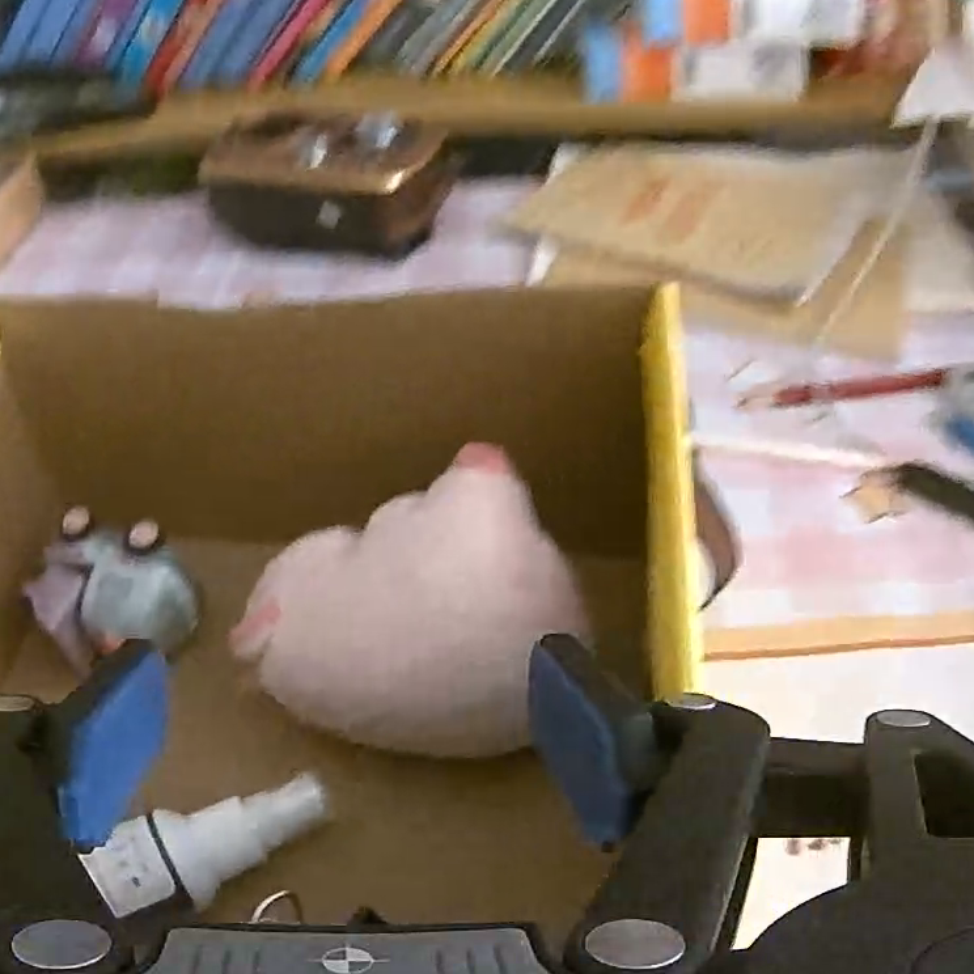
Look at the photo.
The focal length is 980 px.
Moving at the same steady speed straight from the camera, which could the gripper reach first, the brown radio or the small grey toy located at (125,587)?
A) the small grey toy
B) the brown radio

A

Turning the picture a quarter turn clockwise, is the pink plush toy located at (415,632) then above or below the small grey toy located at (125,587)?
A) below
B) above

A

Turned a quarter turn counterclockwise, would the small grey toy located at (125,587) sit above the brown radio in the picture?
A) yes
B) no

B

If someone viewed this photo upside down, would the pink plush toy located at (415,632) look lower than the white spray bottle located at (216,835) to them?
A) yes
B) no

A

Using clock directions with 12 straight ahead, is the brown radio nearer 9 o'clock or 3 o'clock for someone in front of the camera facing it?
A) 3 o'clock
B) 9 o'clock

A

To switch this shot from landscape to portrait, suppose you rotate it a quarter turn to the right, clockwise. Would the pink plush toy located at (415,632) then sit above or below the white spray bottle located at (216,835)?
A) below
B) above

A

